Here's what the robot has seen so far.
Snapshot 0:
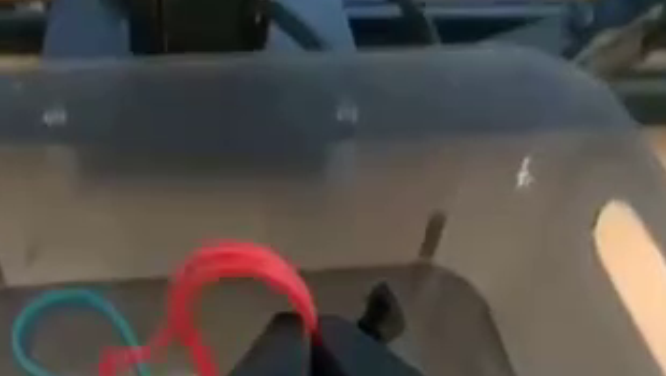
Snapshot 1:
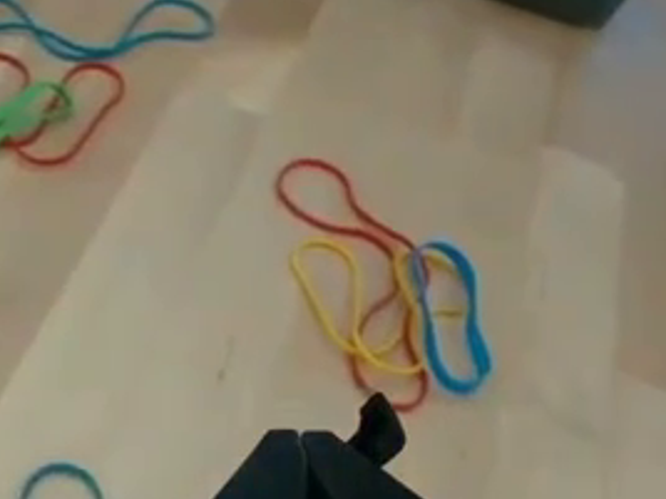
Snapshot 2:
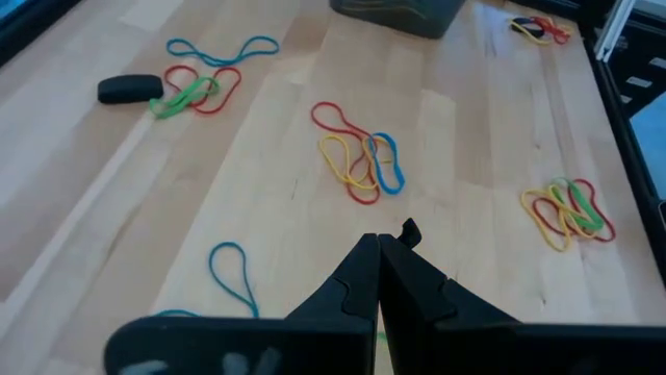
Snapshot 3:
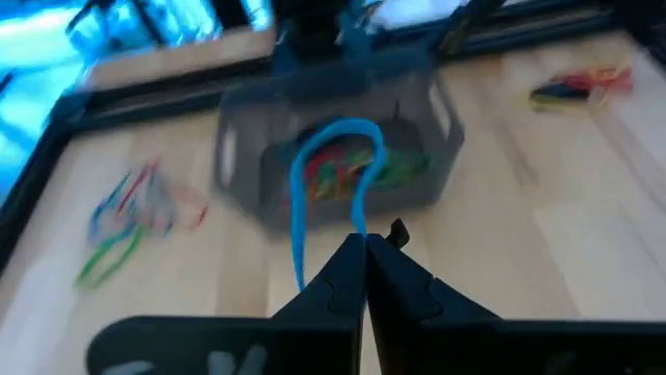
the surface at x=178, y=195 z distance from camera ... 14.6 inches
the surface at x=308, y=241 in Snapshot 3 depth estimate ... 12.1 inches
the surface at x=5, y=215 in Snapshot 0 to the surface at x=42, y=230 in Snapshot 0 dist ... 0.5 inches
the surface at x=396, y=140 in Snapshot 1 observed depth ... 16.9 inches
